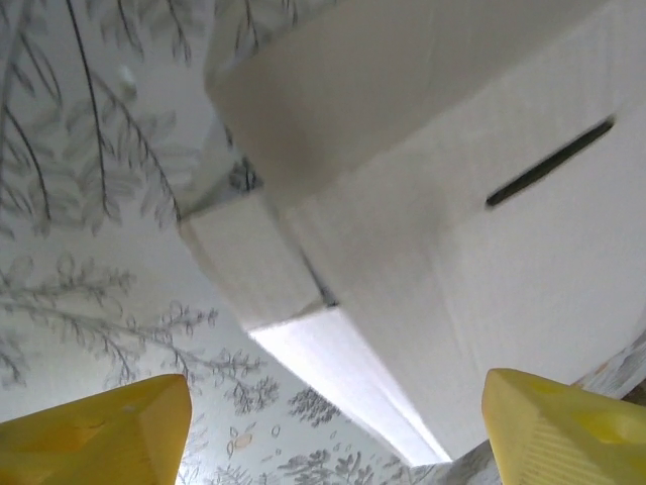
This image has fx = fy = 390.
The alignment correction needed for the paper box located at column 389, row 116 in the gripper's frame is 0.4 inches right and 2.3 inches up.
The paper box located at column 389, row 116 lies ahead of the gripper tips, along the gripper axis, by 0.6 inches.
